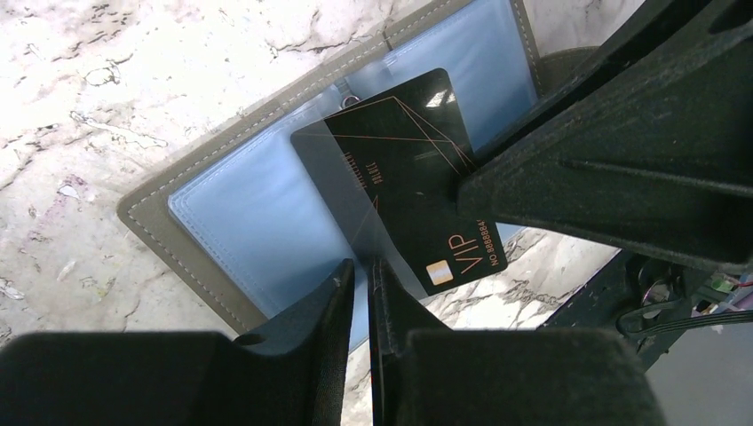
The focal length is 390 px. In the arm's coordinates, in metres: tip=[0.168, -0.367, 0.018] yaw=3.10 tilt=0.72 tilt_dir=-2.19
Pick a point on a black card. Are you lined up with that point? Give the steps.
Black card: pixel (399, 133)
Where the gripper would land if it went straight down: (354, 258)
Error right in the image: about 0.009 m
Error up in the image: about 0.050 m
Image right, in the arm's axes = (cos(yaw), sin(yaw)) = (cos(3.10), sin(3.10)) = (-0.999, 0.042)
Image up, in the arm's axes = (-sin(yaw), cos(yaw)) = (-0.042, -0.999)
Move = error right * image right + error up * image up = 0.009 * (-0.999, 0.042) + 0.050 * (-0.042, -0.999) = (-0.011, -0.050) m
Goal = tip + move = (0.168, -0.367) + (-0.011, -0.050) = (0.157, -0.417) m
Length of the move = sqrt((-0.011)^2 + (-0.050)^2) = 0.051 m
Lined up (within 0.02 m)? 0.051 >= 0.02, so no
